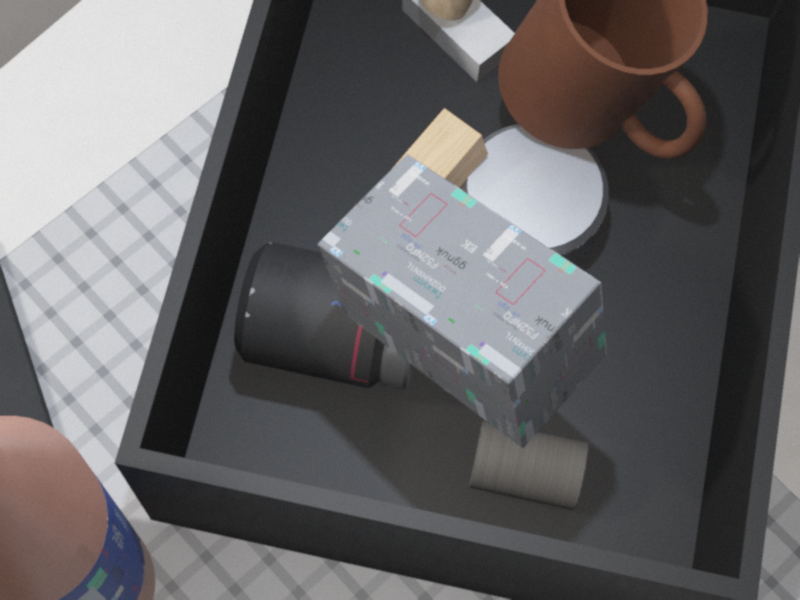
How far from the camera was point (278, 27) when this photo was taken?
0.786m

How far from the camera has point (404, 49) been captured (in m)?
0.874

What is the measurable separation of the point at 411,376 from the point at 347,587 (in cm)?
12.3

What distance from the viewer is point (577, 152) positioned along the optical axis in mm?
811

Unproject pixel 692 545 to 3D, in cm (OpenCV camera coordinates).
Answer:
(15.8, 13.3, 76.5)

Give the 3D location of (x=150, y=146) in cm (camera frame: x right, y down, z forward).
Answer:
(-15.0, -9.2, 84.9)

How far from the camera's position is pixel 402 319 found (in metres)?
0.667

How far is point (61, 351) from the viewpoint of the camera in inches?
31.50

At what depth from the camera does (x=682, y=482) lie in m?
0.777

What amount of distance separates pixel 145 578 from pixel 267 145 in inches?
10.31

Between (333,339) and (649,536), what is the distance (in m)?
0.203

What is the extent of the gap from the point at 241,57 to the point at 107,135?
15.2cm

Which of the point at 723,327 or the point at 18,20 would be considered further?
the point at 18,20

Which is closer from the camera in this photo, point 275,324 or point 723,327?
point 275,324

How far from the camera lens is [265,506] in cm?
67.1

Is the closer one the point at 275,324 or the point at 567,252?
the point at 275,324

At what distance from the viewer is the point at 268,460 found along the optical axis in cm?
77.7
